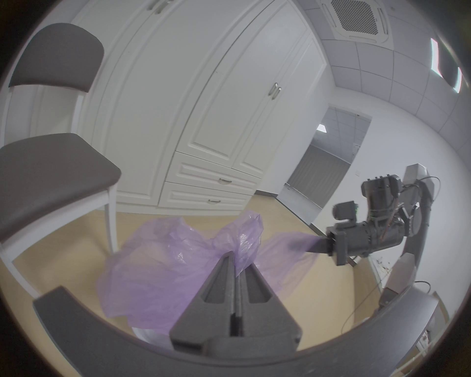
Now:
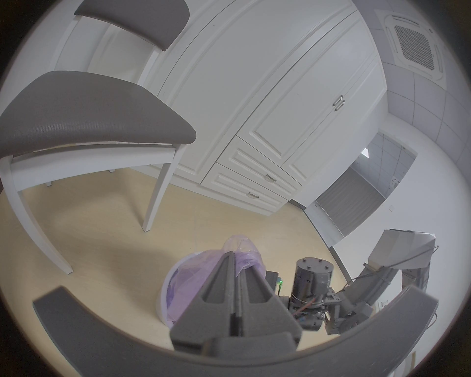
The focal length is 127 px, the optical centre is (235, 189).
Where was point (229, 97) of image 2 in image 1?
[158, 117]
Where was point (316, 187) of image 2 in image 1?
[281, 174]
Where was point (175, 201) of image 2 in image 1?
[138, 229]
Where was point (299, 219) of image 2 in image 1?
[272, 207]
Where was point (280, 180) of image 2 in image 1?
[236, 180]
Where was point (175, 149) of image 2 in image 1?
[107, 191]
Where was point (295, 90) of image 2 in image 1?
[224, 91]
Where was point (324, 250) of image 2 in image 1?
[304, 228]
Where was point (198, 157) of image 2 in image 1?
[147, 181]
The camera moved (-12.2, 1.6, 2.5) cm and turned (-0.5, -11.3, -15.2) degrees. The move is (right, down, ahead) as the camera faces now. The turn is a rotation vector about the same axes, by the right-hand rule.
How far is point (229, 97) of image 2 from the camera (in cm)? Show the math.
In image 1: (158, 117)
Lens distortion: too large to triangulate
Estimated depth ≈ 48.2 cm
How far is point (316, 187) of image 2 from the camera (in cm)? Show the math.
In image 1: (281, 174)
Lens distortion: too large to triangulate
Estimated depth ≈ 213.7 cm
